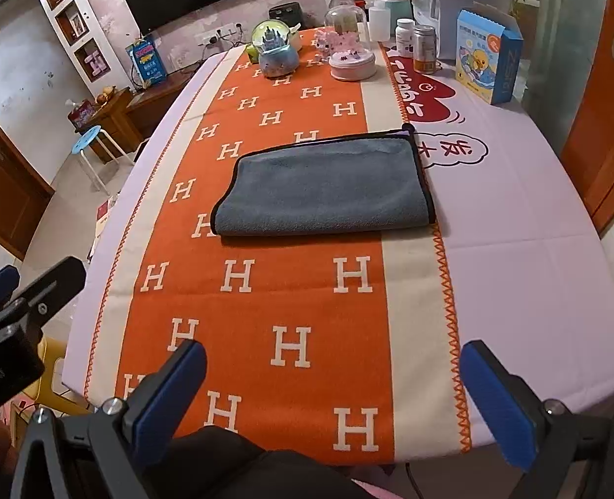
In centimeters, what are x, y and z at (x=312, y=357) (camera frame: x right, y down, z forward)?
(0.5, 11.6, 31.0)

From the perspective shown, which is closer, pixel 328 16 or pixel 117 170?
pixel 328 16

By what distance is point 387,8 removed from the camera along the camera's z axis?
626mm

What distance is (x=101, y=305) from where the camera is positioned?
425mm

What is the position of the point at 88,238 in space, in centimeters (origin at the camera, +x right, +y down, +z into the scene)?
(-163.5, -8.3, 180.4)

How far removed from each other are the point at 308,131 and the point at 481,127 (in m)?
0.315

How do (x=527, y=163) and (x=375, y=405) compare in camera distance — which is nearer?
(x=375, y=405)

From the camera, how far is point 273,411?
0.941ft

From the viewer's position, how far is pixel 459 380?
0.839 ft

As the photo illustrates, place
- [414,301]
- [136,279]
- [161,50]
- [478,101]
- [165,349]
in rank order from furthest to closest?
[161,50]
[478,101]
[136,279]
[165,349]
[414,301]

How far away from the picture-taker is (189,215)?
47.4cm

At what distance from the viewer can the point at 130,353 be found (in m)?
0.364

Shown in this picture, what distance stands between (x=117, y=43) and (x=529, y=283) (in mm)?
3099

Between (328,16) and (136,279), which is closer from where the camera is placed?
(136,279)

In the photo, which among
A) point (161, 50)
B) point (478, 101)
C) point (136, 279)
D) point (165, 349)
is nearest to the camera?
point (165, 349)

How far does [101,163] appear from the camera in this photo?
2.391 meters

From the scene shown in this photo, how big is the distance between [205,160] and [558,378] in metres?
0.655

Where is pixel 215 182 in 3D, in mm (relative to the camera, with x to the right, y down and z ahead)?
(-161, -117, 503)

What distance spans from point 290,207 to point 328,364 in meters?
0.212

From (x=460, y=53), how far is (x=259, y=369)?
674mm

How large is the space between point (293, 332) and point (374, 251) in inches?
5.39

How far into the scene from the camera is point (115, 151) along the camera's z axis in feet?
7.279

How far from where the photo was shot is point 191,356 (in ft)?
0.333
